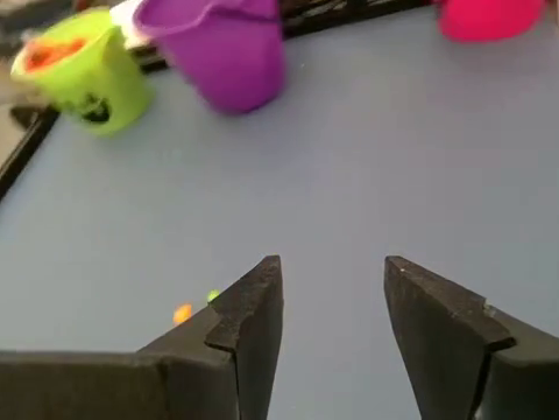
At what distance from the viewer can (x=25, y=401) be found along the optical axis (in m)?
0.037

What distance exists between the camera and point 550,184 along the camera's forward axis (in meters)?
0.285

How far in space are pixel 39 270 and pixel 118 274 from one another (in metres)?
0.115

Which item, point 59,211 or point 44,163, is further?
point 44,163

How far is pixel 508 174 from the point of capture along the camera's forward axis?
0.303 metres

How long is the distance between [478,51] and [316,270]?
0.308 m

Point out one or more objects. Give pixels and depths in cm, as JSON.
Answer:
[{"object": "baskets", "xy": [235, 64], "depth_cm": 40.7}]

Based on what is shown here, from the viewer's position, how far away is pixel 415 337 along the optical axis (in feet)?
0.269

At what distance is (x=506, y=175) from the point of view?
303 millimetres

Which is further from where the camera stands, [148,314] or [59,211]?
[59,211]

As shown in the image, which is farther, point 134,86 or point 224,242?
point 134,86

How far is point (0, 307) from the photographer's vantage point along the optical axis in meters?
0.411

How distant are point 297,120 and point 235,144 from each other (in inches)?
3.03

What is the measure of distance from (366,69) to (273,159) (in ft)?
0.541

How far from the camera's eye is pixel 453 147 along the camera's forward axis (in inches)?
13.30

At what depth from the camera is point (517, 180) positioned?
0.973ft

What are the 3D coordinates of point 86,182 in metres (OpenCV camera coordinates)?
(-0.250, -0.036, 0.501)

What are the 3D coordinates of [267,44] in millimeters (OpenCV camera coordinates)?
(-13, -178, 410)
